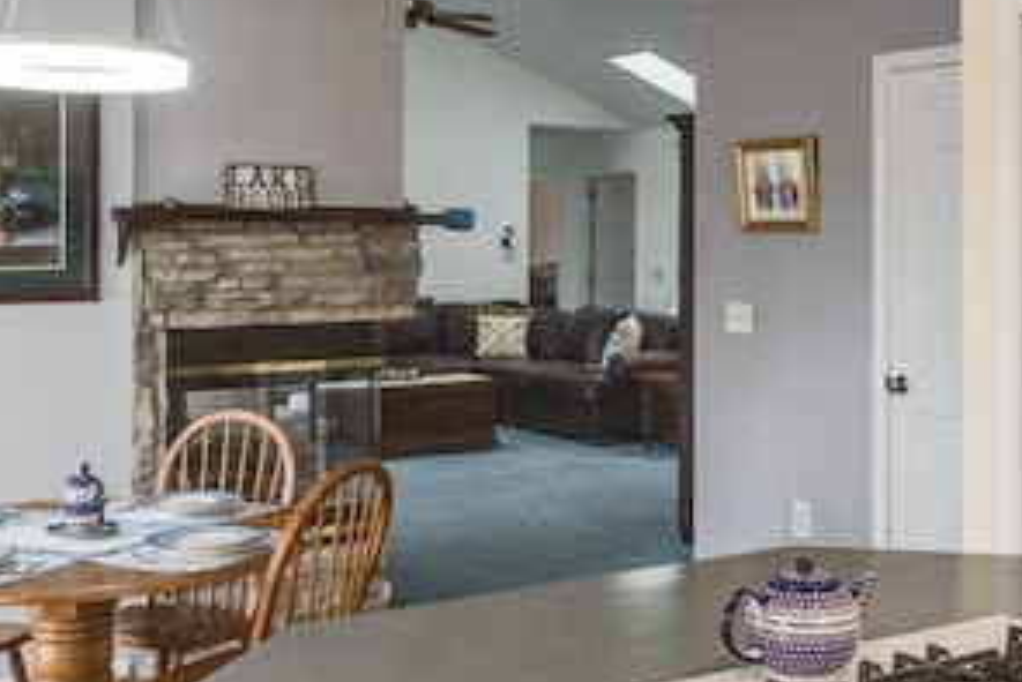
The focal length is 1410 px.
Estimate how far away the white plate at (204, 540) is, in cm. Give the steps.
Edges: (153, 544), (268, 537)
Physical span ~ 25.4 cm
Apparent span = sqrt((268 - 153)**2 + (544 - 537)**2) = 115 px
Distance = focal length * physical span / apparent span = 1410 * 25.4 / 115 = 311.4 cm
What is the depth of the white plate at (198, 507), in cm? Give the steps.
Edges: (154, 505), (241, 505)
Physical span ~ 22.1 cm
Apparent span = 241 - 154 = 87 px
Distance = focal length * physical span / apparent span = 1410 * 22.1 / 87 = 358.2 cm
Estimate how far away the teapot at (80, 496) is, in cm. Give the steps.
Edges: (86, 462), (80, 532)
Physical span ~ 16.4 cm
Apparent span = sqrt((86 - 80)**2 + (532 - 462)**2) = 70 px
Distance = focal length * physical span / apparent span = 1410 * 16.4 / 70 = 330.3 cm
